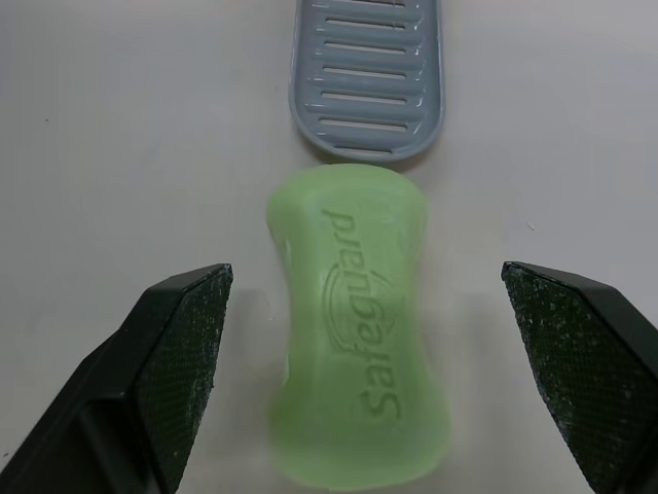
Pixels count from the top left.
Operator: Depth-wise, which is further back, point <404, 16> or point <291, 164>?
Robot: point <404, 16>
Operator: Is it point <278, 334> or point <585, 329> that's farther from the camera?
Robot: point <278, 334>
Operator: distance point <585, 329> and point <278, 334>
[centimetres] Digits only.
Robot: 7.3
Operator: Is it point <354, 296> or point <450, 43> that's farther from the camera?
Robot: point <450, 43>
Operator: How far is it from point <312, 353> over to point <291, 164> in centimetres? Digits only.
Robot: 6.7
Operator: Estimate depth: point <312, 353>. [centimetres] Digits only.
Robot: 9.3
